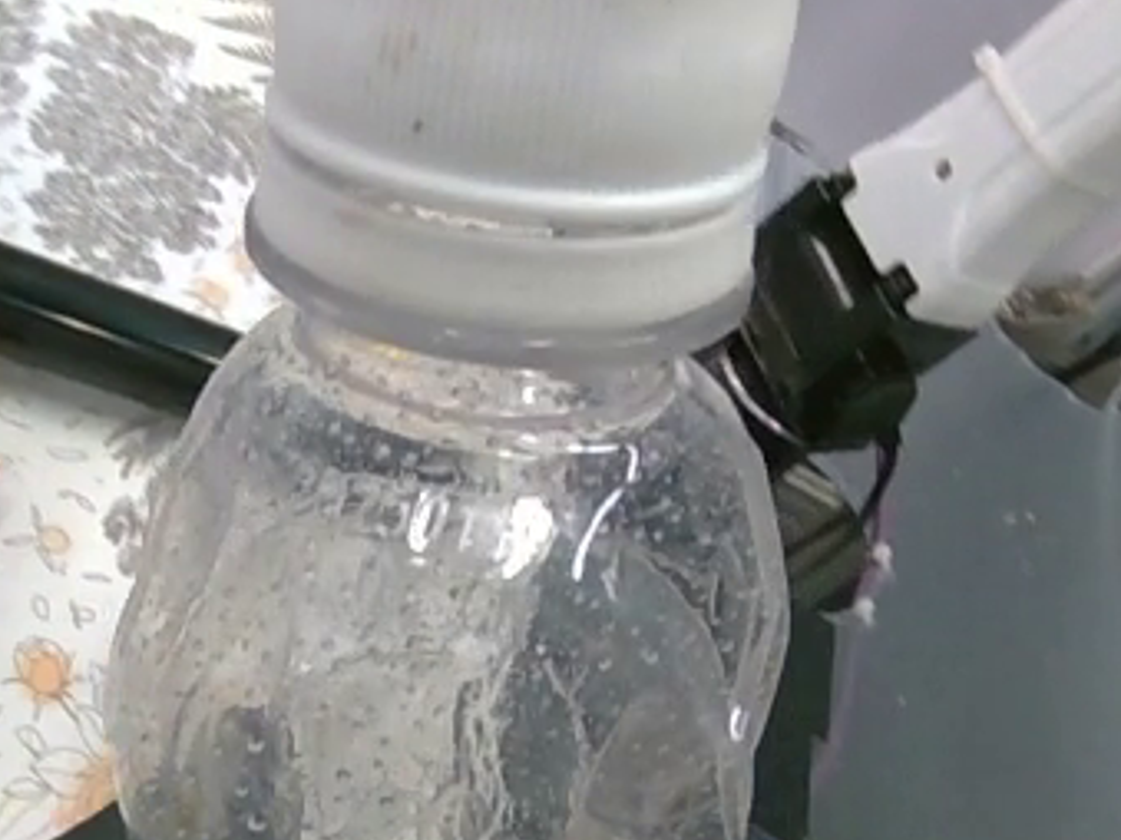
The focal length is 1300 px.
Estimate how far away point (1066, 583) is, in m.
0.696
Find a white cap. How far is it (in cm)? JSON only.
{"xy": [534, 28], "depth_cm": 6.0}
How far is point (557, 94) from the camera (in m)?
0.062
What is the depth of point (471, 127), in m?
0.063
